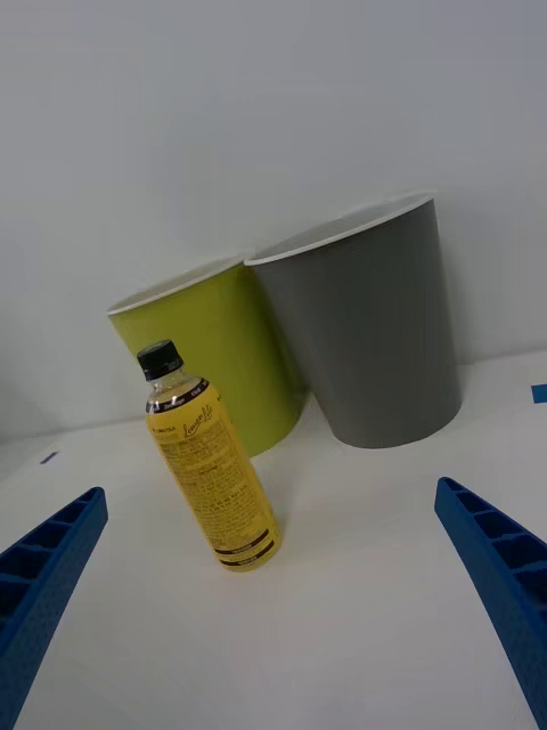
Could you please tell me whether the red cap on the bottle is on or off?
It's on, but it's black, not red.

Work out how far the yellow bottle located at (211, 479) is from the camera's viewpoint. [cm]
35.3 cm

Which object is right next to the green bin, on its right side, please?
The gray bin.

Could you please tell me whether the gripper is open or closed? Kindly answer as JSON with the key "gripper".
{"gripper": "open"}

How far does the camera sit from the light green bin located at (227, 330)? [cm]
50.2 cm

